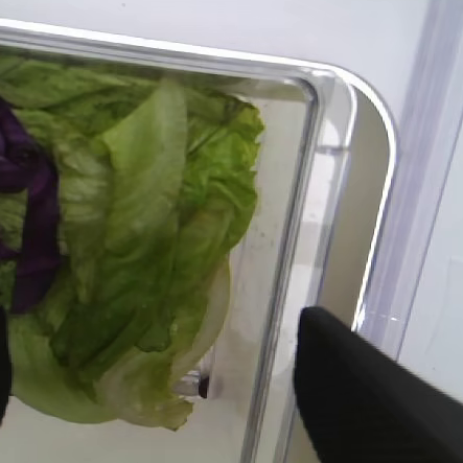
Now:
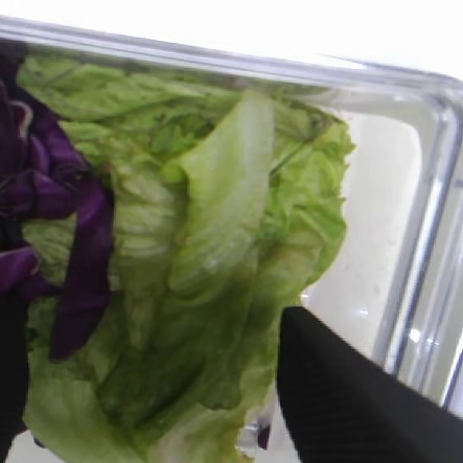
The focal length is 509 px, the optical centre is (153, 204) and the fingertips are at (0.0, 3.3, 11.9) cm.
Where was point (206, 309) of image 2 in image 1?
[138, 266]
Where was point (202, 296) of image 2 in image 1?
[133, 253]
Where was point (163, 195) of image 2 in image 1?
[98, 169]
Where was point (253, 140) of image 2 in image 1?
[169, 121]
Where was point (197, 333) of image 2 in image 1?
[130, 286]
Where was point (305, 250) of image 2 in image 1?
[217, 213]
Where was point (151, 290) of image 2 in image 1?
[92, 251]
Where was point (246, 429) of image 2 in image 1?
[188, 380]
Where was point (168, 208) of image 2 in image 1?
[102, 180]
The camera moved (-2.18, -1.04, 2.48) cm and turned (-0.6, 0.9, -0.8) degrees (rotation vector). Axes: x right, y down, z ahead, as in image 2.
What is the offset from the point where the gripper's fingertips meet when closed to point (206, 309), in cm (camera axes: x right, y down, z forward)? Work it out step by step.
In image 1: (138, 266)
Lens distortion: small
Corrected for the turn = (138, 266) rotated by (0.6, -0.9, 0.8) degrees = (129, 260)
Shift in x = 129 - 206 = -77 px
Pixels from centre = 129 - 153 = -24 px
Depth = (focal length · move right - pixels from centre · move ahead) / shift = (509 · (-2.18) - (-24) · 2.48) / (-77) = (-1109.62 - (-59.52)) / (-77) = -1050.1 / (-77) = 13.6 cm
Right of the camera = (x - centre x) · depth / focal length = (206 - 153) · 13.6 / 509 = 1.4 cm
Down from the camera = (y - centre y) · depth / focal length = (309 - 204) · 13.6 / 509 = 2.8 cm
From the fingertips = (right, down, depth) - fingertips = (1.4, 2.8, 13.6) - (0.0, 3.3, 11.9) = (1.4, -0.5, 1.7) cm
If I closed now, would that point be between the fingertips? no
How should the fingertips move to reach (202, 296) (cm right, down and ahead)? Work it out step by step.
In image 1: (133, 253)
Lens distortion: small
Corrected for the turn = (133, 253) rotated by (0.6, -0.9, 0.8) degrees = (124, 247)
Shift in x = 124 - 202 = -78 px
Pixels from centre = 124 - 153 = -29 px
Depth = (focal length · move right - pixels from centre · move ahead) / shift = (509 · (-2.18) - (-29) · 2.48) / (-78) = (-1109.62 - (-71.92)) / (-78) = -1037.7 / (-78) = 13.3 cm
Right of the camera = (x - centre x) · depth / focal length = (202 - 153) · 13.3 / 509 = 1.3 cm
Down from the camera = (y - centre y) · depth / focal length = (296 - 204) · 13.3 / 509 = 2.4 cm
From the fingertips = (right, down, depth) - fingertips = (1.3, 2.4, 13.3) - (0.0, 3.3, 11.9) = (1.3, -0.9, 1.4) cm
If I closed now, would that point be between the fingertips? no
